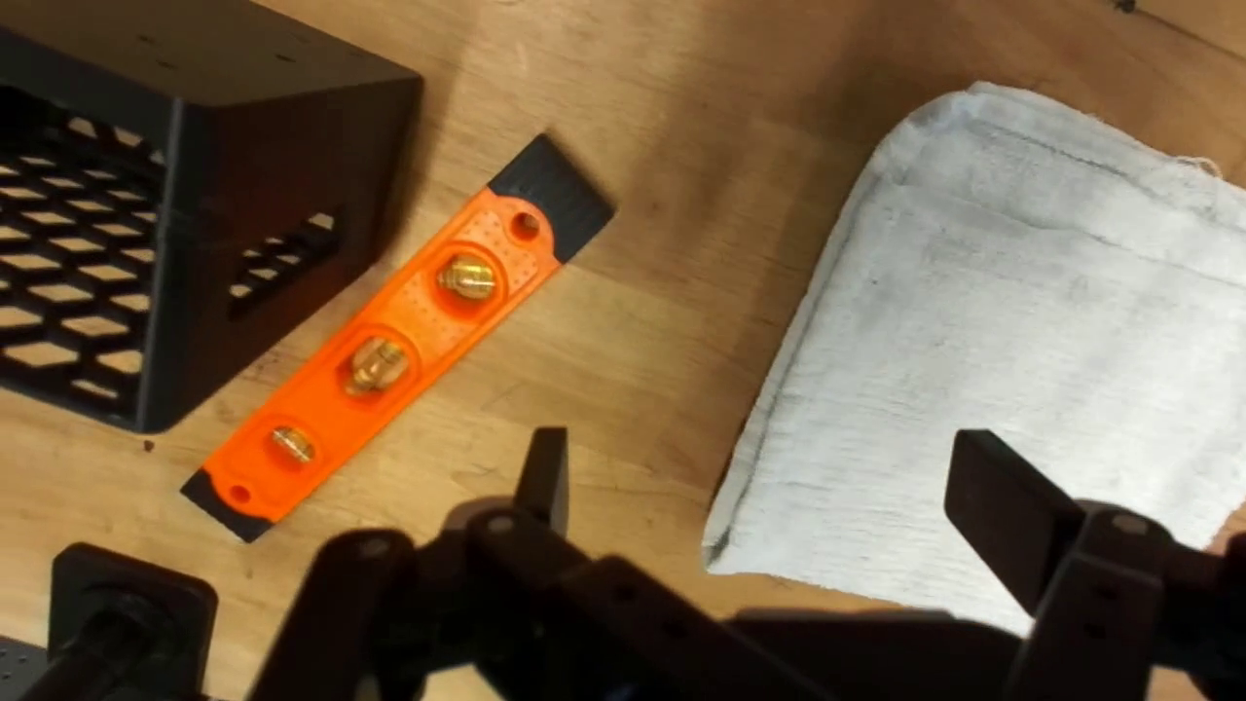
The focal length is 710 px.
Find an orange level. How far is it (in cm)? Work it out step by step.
Pixel: (521, 227)
Endpoints: (361, 310), (430, 383)
Size in the image = √((430 - 361)² + (383 - 310)²) = 100 px
Physical size ≈ 3.9 cm
Distance from the camera = focal length × physical size / size in the image = 710 × 3.9 / 100 = 27.7 cm
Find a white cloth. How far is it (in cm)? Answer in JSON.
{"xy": [1023, 310], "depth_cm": 27.2}
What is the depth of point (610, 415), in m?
0.309
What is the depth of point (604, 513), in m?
0.328
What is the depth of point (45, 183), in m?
0.245
